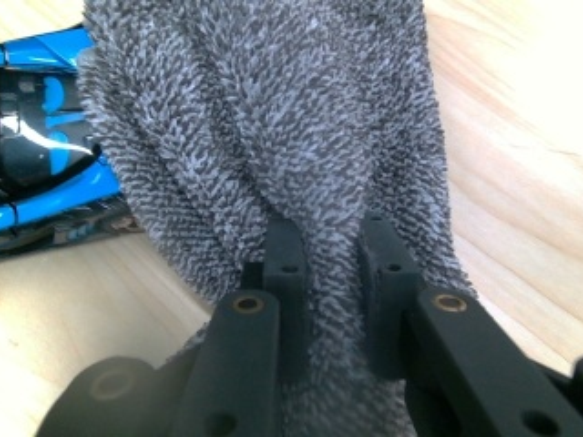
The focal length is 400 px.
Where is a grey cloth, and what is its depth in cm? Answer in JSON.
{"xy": [261, 104], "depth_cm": 9.2}
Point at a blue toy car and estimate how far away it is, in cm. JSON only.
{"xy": [11, 192], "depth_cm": 11.2}
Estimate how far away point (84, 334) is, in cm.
12.7
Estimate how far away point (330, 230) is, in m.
0.089
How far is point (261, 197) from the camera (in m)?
0.094
